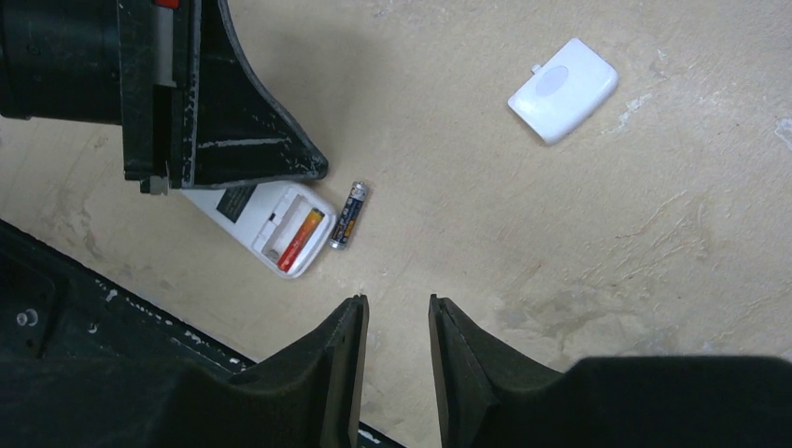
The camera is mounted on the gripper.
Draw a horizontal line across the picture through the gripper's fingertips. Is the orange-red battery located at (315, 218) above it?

Yes.

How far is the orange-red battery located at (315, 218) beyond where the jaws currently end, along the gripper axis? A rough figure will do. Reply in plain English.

Looking down the gripper's axis, the fingertips are behind the orange-red battery located at (315, 218) by 9 cm.

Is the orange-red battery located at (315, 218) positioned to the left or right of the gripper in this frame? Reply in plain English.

Measured against the claw, the orange-red battery located at (315, 218) lies left.

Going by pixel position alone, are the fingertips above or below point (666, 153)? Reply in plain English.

In the shot, the fingertips are below point (666, 153).

